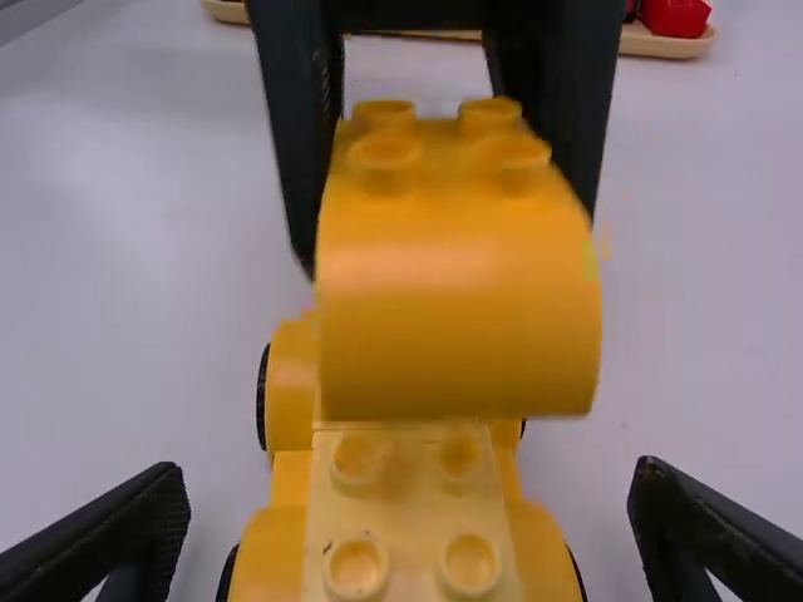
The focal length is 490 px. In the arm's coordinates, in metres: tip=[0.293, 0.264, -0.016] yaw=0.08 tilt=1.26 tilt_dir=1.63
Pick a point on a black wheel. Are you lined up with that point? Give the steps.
Black wheel: at (266, 354)
Going straight down, the gripper lands at: (406, 487)
Gap right in the image ≈ -0.032 m
Gap up in the image ≈ 0.029 m
Image right, in the arm's axes = (cos(yaw), sin(yaw)) = (cos(0.08), sin(0.08)) = (0.997, 0.080)
Image up, in the arm's axes = (-sin(yaw), cos(yaw)) = (-0.080, 0.997)
Move = gap right × image right + gap up × image up = -0.032 × (0.997, 0.080) + 0.029 × (-0.080, 0.997) = (-0.034, 0.026) m
New position = tip + move = (0.293, 0.264) + (-0.034, 0.026) = (0.259, 0.290) m
Length of the move = √((-0.034)² + 0.026²) = 0.043 m
Lined up (within 0.02 m)? 0.043 ≥ 0.02, so no
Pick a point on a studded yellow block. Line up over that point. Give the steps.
Studded yellow block: at (458, 287)
Going straight down, the gripper lands at: (406, 487)
Gap right in the image ≈ 0.002 m
Gap up in the image ≈ -0.004 m
Image right, in the arm's axes = (cos(yaw), sin(yaw)) = (cos(0.08), sin(0.08)) = (0.997, 0.080)
Image up, in the arm's axes = (-sin(yaw), cos(yaw)) = (-0.080, 0.997)
Move = gap right × image right + gap up × image up = 0.002 × (0.997, 0.080) + (-0.004) × (-0.080, 0.997) = (0.002, -0.004) m
New position = tip + move = (0.293, 0.264) + (0.002, -0.004) = (0.295, 0.260) m
Length of the move = √(0.002² + (-0.004)²) = 0.004 m
Lined up already (within 0.02 m)? 0.004 < 0.02, so yes
